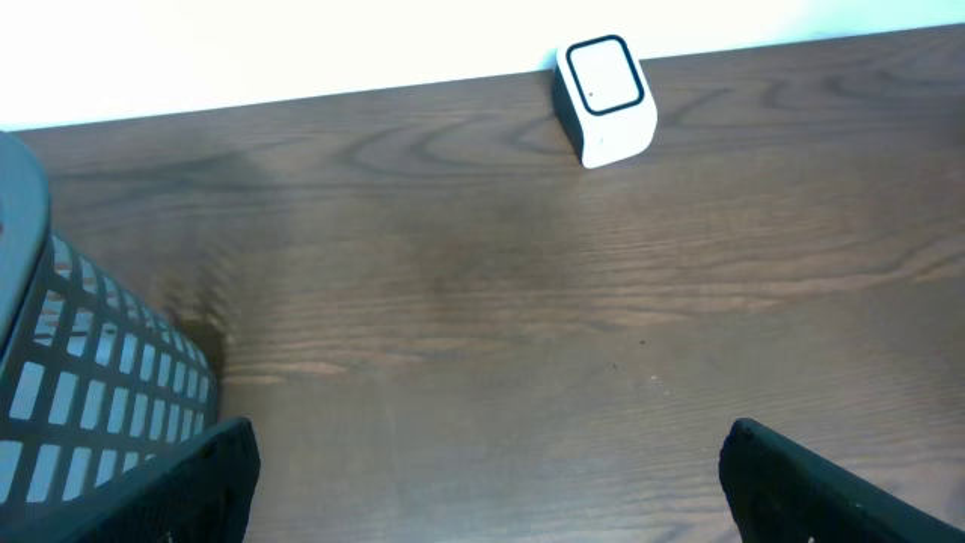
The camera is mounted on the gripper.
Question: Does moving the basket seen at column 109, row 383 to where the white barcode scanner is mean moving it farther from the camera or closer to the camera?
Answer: farther

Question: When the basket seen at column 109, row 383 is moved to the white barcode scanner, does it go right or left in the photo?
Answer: right

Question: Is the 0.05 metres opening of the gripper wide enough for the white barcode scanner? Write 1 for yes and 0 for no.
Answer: 0

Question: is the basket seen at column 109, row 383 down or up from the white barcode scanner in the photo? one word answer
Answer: down

